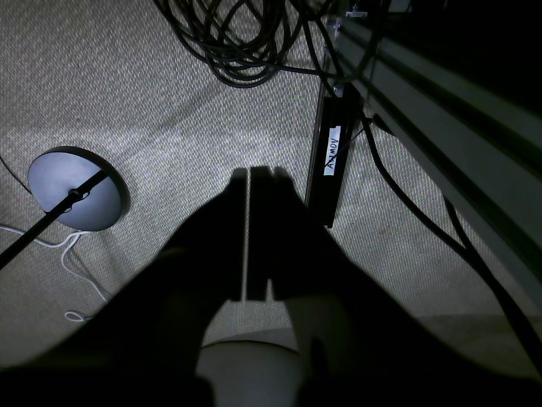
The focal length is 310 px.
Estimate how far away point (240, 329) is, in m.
1.363
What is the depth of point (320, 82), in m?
0.856
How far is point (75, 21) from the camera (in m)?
0.791
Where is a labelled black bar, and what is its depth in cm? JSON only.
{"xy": [330, 164], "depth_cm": 90.7}
